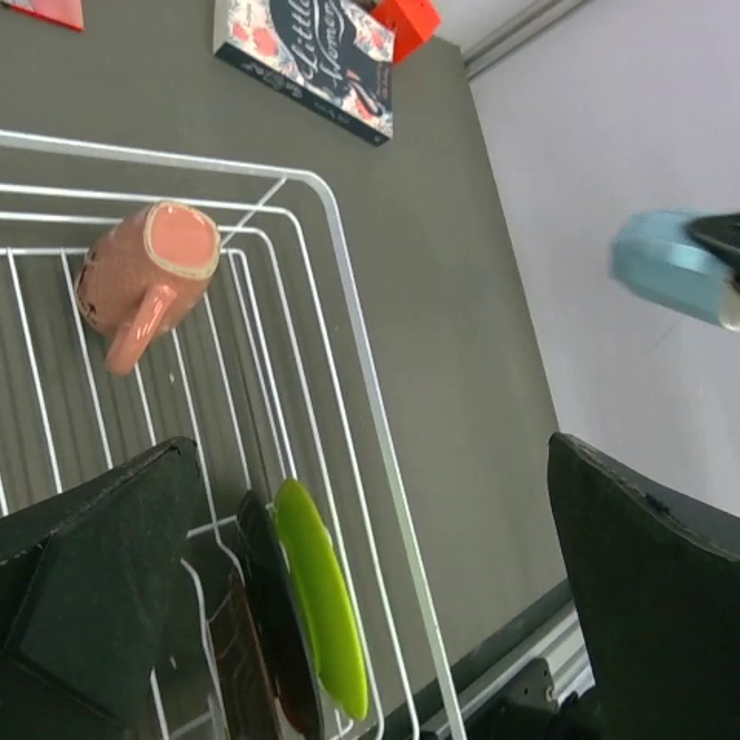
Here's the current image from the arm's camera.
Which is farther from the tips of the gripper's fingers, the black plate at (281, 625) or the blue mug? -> The blue mug
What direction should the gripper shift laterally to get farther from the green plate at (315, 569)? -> Right
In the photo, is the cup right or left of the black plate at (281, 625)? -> Left
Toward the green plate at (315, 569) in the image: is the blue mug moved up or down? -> Down
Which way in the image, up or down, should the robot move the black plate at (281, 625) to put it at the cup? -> Up
